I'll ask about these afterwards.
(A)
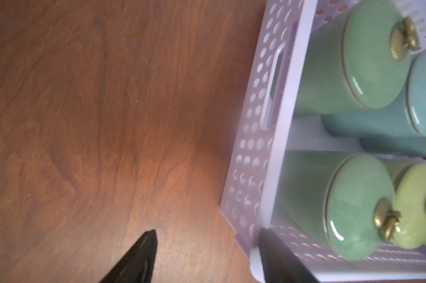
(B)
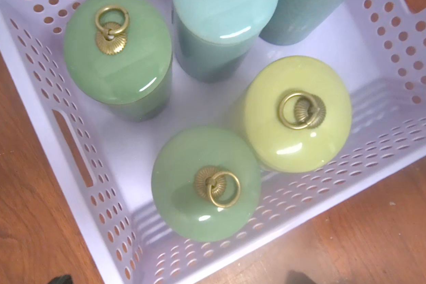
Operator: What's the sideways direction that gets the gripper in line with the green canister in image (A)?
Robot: right
